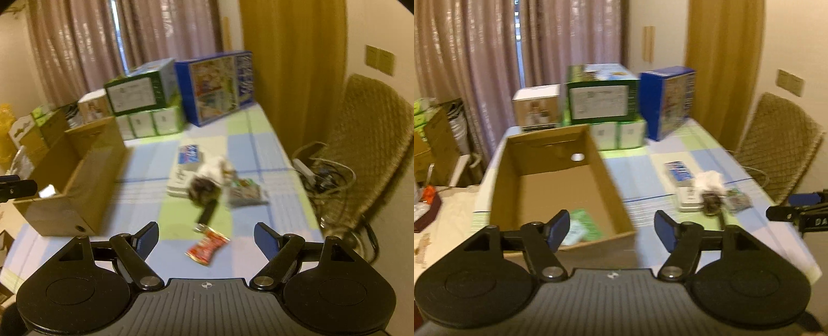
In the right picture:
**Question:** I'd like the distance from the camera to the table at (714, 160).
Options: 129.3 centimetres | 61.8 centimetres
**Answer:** 61.8 centimetres

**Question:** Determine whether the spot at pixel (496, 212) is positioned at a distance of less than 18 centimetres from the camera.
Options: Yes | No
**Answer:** No

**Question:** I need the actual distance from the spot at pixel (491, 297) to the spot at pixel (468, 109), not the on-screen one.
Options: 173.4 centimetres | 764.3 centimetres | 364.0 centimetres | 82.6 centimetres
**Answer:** 173.4 centimetres

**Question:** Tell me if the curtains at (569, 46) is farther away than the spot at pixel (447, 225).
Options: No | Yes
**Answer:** Yes

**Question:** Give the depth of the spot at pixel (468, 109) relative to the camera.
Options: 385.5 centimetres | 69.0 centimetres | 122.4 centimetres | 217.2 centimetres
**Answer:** 122.4 centimetres

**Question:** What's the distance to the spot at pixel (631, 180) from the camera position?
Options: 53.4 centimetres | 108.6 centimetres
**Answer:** 53.4 centimetres

